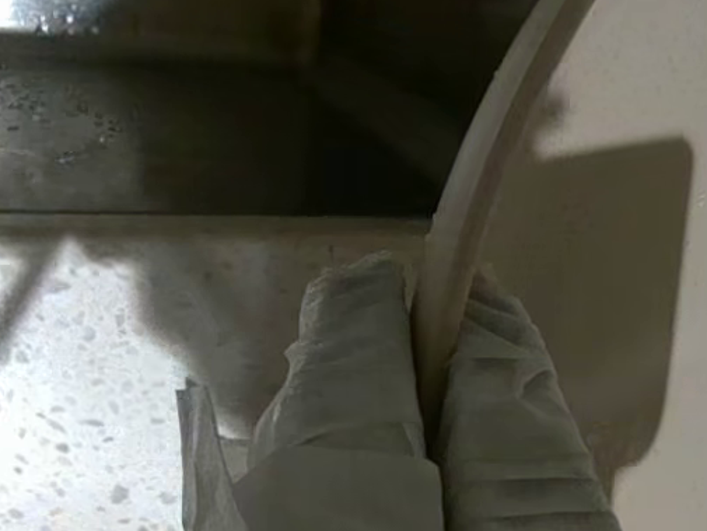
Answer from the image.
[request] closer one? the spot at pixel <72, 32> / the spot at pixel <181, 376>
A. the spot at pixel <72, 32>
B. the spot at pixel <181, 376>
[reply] B
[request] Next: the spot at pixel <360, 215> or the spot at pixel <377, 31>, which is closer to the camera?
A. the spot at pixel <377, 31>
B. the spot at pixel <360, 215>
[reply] B
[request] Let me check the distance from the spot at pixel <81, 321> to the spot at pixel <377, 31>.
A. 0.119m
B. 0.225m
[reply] B
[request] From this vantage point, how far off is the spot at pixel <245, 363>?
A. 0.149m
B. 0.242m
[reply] B
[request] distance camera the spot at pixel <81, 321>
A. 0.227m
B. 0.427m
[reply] A
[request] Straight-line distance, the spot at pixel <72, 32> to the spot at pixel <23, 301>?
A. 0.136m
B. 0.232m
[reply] B
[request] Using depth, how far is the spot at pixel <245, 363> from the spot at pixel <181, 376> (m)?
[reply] 0.018m
